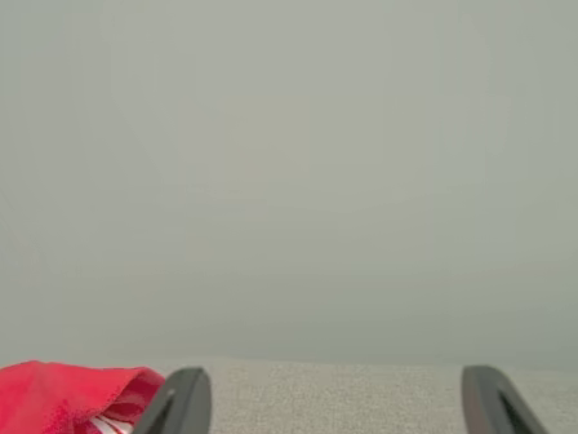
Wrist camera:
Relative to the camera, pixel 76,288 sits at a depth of 803 millimetres.
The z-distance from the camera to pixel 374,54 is 696 millimetres.
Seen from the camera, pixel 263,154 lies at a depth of 735 millimetres.
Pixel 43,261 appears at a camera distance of 798 millimetres.
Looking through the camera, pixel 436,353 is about 768 millimetres away.
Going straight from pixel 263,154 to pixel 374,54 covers 159 millimetres.
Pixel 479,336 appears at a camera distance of 765 millimetres.
